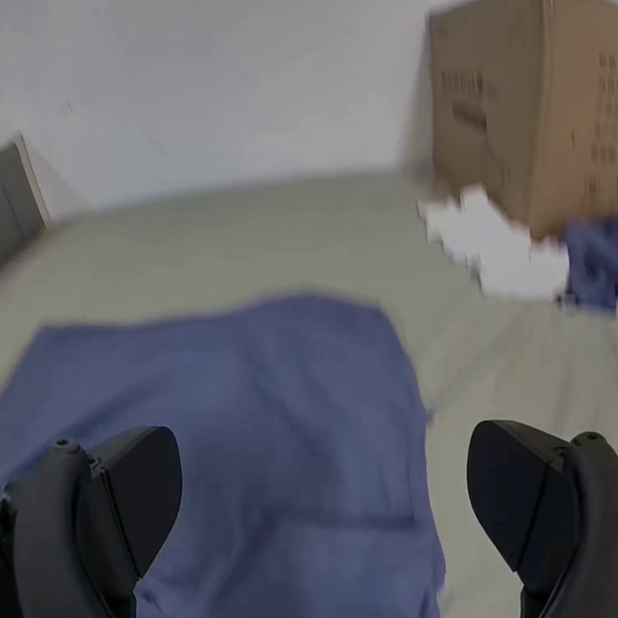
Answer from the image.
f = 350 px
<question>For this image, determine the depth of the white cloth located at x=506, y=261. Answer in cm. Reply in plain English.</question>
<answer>The white cloth located at x=506, y=261 lies at roughly 55.8 centimetres from the camera.</answer>
